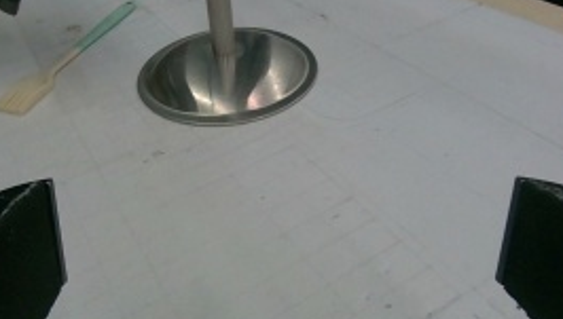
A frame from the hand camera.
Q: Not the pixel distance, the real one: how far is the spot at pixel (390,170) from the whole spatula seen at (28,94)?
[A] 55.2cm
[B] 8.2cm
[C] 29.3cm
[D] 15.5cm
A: C
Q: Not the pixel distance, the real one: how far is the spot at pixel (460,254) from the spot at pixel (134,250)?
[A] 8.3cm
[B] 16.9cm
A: B
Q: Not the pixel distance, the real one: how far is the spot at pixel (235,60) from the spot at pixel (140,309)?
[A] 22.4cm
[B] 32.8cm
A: A
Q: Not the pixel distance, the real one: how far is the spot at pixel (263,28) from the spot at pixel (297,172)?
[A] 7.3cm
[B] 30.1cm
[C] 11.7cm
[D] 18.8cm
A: D
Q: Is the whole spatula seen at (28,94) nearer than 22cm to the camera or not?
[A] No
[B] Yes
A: A
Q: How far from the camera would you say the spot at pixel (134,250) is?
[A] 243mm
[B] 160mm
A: A
